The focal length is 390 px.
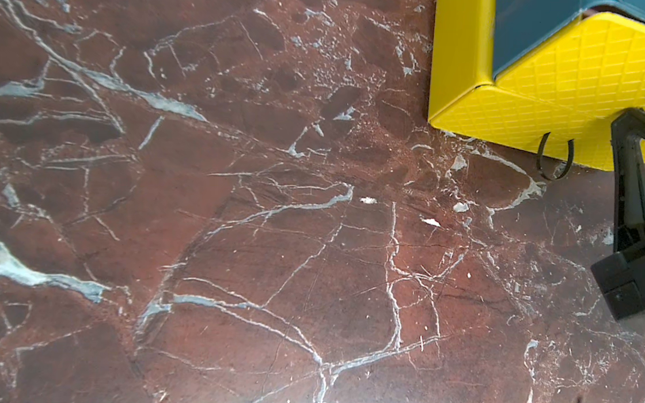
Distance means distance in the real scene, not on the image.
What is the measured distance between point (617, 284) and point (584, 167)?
18.4 cm

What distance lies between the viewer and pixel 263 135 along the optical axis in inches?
10.01

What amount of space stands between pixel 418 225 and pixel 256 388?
0.466 ft

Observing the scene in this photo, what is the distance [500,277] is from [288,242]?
0.162 m

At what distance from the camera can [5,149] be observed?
22.6 centimetres

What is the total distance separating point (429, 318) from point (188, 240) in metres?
0.163

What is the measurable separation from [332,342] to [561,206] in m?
0.217

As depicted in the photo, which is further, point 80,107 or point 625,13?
point 80,107

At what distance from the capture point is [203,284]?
0.235m

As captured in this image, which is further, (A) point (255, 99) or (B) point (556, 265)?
(B) point (556, 265)

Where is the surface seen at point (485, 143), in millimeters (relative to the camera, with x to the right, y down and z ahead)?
(130, -43, 291)

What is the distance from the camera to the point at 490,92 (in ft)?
0.699

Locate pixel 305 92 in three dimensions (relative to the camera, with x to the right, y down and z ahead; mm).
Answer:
(-9, -68, 264)

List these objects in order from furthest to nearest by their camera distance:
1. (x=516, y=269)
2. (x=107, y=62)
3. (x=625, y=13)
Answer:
1. (x=516, y=269)
2. (x=107, y=62)
3. (x=625, y=13)

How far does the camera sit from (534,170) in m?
0.298

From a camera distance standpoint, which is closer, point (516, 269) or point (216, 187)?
point (216, 187)

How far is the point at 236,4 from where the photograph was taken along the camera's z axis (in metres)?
0.262

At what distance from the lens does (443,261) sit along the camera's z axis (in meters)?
0.270

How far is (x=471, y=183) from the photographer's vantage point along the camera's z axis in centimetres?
28.4

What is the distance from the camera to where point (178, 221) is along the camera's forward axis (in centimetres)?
23.7

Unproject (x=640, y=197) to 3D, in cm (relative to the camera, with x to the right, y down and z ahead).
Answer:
(18.2, -0.2, 19.5)

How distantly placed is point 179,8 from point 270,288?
0.169 meters

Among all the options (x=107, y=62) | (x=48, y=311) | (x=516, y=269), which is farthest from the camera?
(x=516, y=269)
